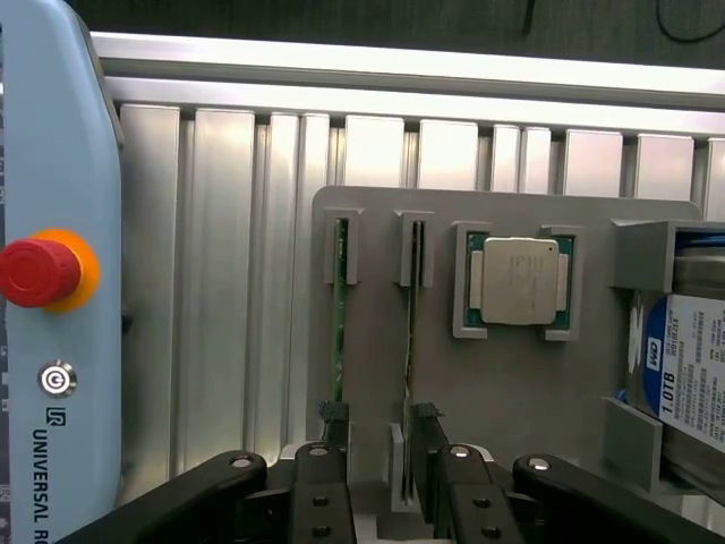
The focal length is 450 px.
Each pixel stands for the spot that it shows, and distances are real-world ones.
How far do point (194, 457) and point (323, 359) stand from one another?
0.09 metres

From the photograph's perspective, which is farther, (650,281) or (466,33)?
(466,33)

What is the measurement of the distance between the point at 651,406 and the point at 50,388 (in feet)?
0.93

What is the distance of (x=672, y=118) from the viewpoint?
0.792ft

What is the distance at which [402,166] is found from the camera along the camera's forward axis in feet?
0.79

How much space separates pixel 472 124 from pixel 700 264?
4.95 inches

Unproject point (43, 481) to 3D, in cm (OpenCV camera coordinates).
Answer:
(-14.9, 9.6, 20.7)

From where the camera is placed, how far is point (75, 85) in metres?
0.20

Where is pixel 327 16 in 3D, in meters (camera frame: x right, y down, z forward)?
(-0.082, -0.633, 1.075)

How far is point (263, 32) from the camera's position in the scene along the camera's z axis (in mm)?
1071

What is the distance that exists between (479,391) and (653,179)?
0.15 metres

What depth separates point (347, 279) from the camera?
210mm

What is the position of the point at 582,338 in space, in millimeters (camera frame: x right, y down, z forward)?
(118, 33, 237)

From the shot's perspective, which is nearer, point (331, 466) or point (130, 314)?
point (331, 466)

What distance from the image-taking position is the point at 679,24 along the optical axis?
3.657ft

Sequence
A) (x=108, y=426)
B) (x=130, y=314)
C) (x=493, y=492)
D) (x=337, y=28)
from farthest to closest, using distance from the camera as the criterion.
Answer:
(x=337, y=28) → (x=130, y=314) → (x=108, y=426) → (x=493, y=492)

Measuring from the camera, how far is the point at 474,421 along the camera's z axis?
0.779 feet

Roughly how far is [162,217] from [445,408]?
182 millimetres

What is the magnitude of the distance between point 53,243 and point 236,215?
84mm

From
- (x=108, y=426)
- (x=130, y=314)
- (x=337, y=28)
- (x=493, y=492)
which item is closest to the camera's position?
(x=493, y=492)

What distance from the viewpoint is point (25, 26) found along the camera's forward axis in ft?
0.63

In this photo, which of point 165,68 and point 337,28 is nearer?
point 165,68

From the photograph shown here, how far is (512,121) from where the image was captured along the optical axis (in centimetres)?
24.0
